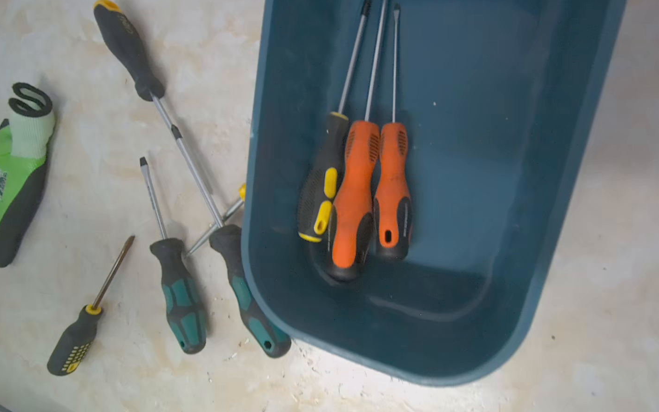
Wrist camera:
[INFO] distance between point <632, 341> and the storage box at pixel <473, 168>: 0.134 m
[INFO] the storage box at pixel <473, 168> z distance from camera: 0.198 m
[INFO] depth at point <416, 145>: 0.214 m
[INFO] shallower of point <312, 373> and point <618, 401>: Point <618, 401>
